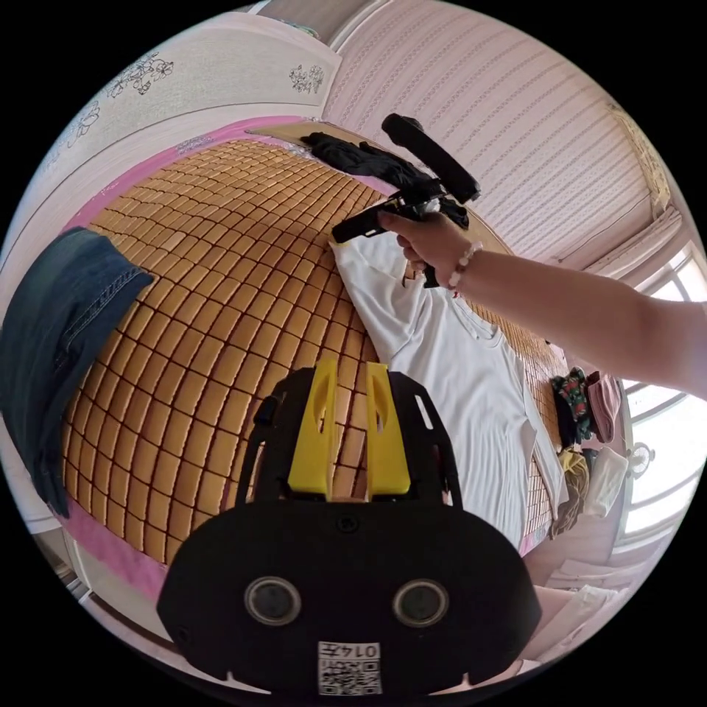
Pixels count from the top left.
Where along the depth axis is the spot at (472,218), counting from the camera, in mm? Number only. 983
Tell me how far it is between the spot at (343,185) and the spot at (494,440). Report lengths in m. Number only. 0.667
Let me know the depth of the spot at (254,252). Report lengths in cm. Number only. 23.7
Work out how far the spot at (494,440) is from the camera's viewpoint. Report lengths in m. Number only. 0.324
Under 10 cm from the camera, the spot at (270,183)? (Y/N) N
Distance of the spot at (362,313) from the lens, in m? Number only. 0.265
